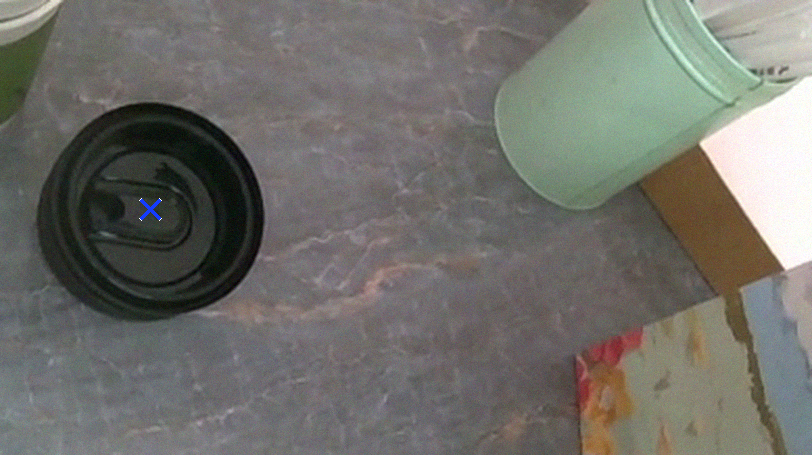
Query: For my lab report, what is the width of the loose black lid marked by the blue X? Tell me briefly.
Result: Somewhere near 9.4 cm.
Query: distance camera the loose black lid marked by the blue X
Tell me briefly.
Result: Roughly 35.6 cm from the viewpoint.
